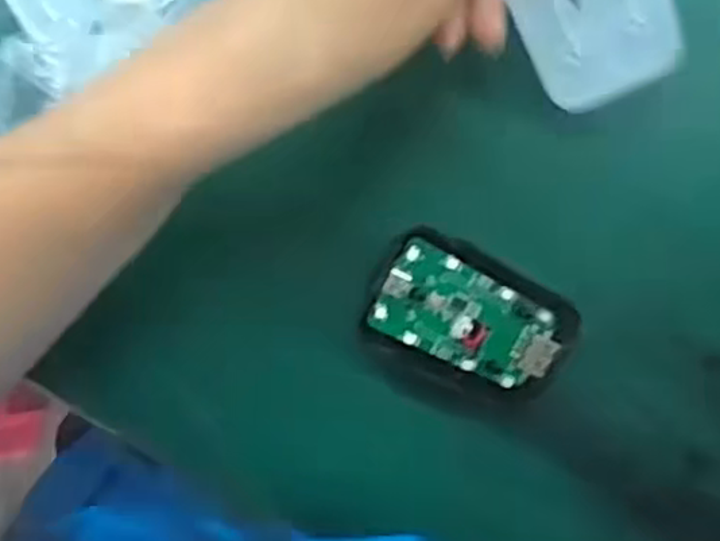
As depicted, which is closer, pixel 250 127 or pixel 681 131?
pixel 250 127

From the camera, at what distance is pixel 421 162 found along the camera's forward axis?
327 millimetres

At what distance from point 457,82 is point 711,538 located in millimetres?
182

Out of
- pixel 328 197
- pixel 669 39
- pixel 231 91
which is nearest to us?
pixel 231 91

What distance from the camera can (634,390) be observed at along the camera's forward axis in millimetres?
336

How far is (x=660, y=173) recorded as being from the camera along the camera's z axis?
327mm

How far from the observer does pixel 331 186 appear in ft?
1.057

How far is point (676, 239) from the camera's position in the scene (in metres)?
0.328

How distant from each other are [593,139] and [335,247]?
10.1 cm

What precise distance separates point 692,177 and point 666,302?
45mm

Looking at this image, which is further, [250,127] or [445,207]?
[445,207]

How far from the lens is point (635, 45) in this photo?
0.288m

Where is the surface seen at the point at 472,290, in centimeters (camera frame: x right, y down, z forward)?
(3.6, 0.6, 29.7)

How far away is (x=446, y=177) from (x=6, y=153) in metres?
0.159

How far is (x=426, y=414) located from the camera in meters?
0.341

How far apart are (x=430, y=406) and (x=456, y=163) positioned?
0.091 m

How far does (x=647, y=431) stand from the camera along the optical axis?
0.335m

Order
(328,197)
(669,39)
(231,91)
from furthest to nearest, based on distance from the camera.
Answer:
(328,197) → (669,39) → (231,91)

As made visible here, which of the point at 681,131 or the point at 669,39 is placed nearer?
the point at 669,39

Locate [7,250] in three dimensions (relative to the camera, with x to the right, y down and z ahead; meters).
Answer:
(-0.111, -0.006, 0.268)

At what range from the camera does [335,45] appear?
0.226 m

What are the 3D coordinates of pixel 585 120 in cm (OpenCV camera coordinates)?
(8.1, -5.5, 32.8)

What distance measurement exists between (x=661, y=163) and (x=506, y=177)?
53mm
